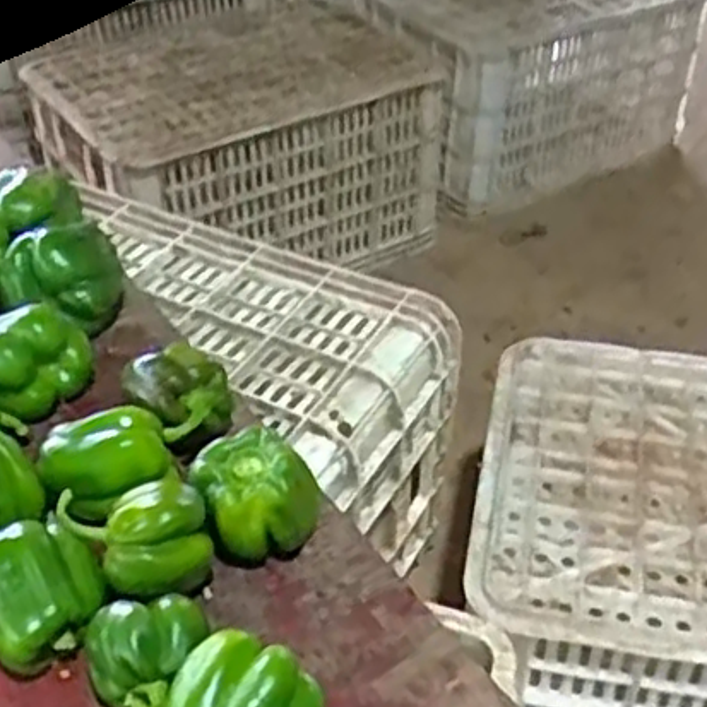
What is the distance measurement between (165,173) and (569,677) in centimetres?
78.4

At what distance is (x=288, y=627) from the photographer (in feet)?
2.112

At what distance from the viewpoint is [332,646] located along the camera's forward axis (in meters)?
0.634

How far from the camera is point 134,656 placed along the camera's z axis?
56.0cm

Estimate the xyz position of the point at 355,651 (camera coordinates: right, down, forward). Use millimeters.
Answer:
(1, 187, 632)

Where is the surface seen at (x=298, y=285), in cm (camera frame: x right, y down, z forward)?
(-5.1, -6.3, 94.3)

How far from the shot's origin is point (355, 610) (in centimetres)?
65.4

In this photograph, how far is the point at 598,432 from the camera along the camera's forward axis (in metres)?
0.878

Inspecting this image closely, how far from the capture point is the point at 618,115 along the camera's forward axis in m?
1.783

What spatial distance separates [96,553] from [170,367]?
0.149 metres

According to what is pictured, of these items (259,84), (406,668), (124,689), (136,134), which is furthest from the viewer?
(259,84)

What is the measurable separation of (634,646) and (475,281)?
0.890 m

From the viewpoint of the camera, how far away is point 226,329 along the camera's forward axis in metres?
0.894

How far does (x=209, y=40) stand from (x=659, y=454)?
961 mm

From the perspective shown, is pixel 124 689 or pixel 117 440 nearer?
pixel 124 689

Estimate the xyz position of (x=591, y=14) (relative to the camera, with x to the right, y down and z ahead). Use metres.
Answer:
(0.389, -0.553, 1.676)

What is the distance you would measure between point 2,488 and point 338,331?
13.47 inches

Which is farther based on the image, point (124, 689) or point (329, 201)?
point (329, 201)

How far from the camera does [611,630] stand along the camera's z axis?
0.712 m

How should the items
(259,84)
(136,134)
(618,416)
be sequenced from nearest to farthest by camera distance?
(618,416)
(136,134)
(259,84)

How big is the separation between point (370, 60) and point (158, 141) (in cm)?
44.4

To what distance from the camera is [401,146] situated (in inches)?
56.17

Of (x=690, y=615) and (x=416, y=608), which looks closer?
(x=416, y=608)
